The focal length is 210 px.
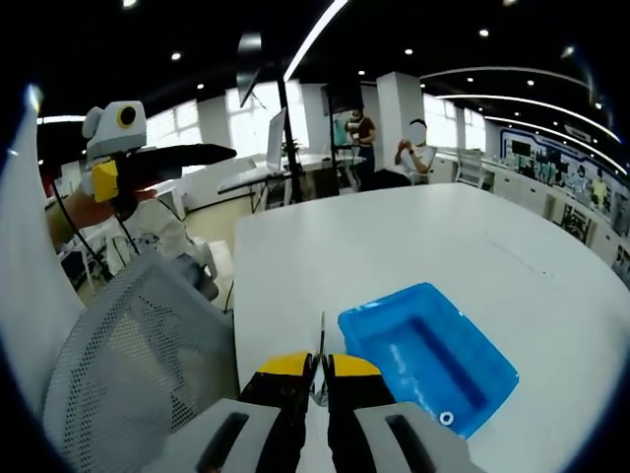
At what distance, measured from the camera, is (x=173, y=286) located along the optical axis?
0.206m

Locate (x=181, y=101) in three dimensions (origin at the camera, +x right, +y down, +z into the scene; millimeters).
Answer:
(-2674, -2973, 2602)

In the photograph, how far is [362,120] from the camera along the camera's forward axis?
81.24 inches

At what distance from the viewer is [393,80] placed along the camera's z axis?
259.5 centimetres

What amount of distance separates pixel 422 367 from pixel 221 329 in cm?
25.2

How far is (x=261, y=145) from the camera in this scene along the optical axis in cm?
359.4

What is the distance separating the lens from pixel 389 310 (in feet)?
0.719

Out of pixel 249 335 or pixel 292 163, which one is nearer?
pixel 249 335

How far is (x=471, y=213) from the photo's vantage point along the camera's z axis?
21.23 inches

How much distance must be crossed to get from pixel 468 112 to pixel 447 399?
7.205 m

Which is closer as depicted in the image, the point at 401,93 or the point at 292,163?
the point at 292,163

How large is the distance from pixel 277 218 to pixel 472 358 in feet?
1.947

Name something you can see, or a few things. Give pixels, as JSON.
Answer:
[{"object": "tweezers", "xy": [322, 340]}, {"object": "small ring", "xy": [446, 418]}]

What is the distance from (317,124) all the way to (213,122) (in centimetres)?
211.4

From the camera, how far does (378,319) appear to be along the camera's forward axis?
220mm

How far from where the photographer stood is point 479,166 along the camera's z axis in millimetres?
1878

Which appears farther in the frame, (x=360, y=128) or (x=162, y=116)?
(x=162, y=116)

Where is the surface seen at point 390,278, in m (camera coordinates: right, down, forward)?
(0.118, 0.042, 0.324)
